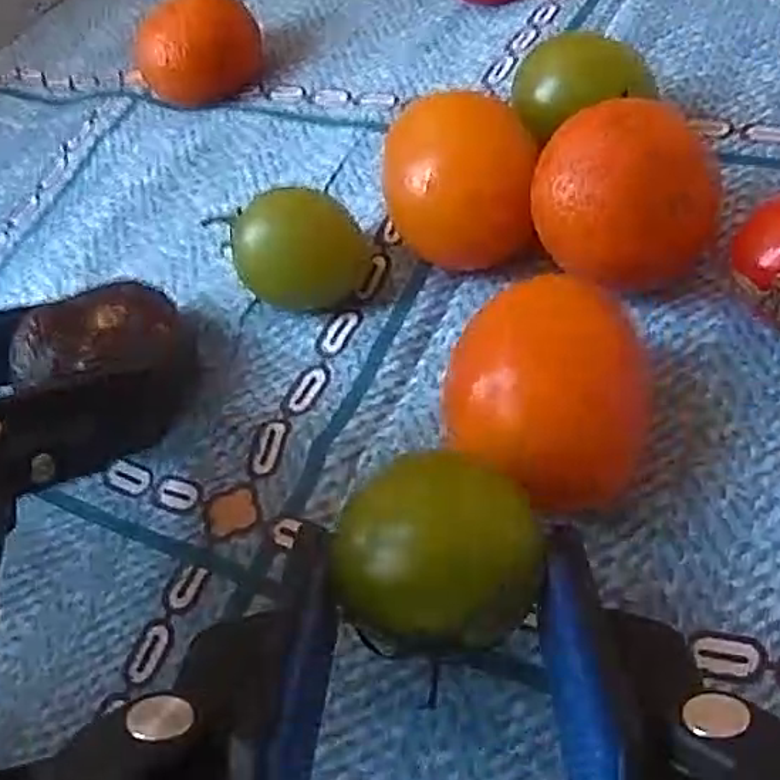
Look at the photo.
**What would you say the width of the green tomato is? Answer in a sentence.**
It measures about 2.9 cm.

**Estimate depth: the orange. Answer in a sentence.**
I'd say 13.3 cm.

